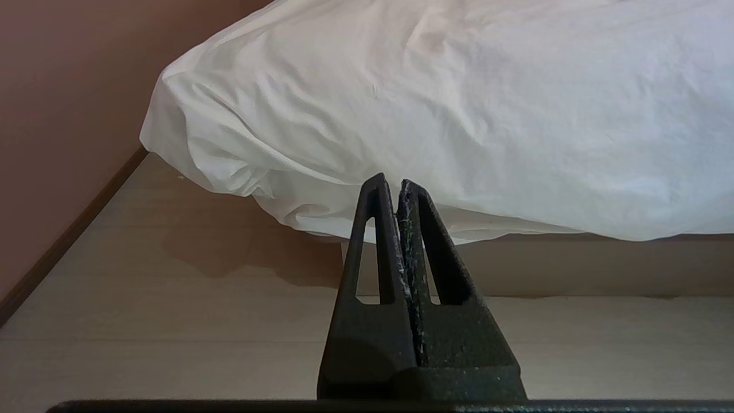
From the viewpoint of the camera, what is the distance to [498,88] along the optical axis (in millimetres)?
540

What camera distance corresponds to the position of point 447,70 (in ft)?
1.825

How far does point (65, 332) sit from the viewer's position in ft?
3.022

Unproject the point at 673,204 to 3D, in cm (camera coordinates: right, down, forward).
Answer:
(45.5, -0.7, 55.0)

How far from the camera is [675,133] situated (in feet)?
1.663

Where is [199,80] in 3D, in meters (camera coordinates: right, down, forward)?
(-0.249, -0.189, 0.544)

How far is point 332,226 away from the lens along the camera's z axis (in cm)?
70.3

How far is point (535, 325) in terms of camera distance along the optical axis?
89.9cm

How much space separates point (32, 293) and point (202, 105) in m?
0.918

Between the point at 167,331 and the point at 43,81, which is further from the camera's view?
the point at 43,81

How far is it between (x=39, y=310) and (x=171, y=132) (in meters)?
0.800

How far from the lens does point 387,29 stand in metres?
0.632

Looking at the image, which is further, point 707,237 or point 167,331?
point 167,331

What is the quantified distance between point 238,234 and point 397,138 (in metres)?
0.773

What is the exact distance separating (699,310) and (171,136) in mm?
1231

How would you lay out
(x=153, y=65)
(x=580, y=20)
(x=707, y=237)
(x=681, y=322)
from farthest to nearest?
1. (x=153, y=65)
2. (x=681, y=322)
3. (x=707, y=237)
4. (x=580, y=20)

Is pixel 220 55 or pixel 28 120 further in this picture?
pixel 28 120

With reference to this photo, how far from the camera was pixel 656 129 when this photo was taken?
510 mm

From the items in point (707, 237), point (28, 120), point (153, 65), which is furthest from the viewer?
point (153, 65)

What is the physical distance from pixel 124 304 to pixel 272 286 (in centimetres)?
39.1

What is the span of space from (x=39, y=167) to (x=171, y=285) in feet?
1.669

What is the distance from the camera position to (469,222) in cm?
66.5

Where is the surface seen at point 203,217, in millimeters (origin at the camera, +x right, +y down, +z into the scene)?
(-538, 27, 1208)
